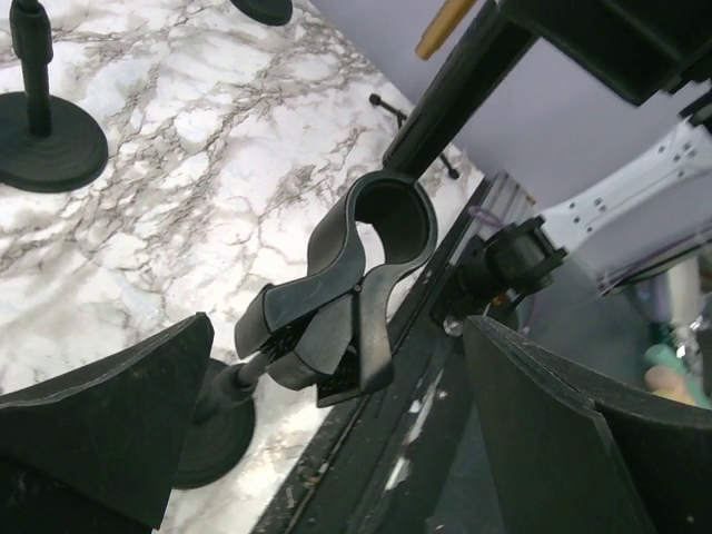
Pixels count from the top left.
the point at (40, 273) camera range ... 36.9cm.
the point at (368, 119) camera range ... 70.0cm.
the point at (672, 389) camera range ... 74.1cm.
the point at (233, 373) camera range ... 26.6cm.
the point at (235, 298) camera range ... 45.0cm.
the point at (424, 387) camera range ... 52.2cm.
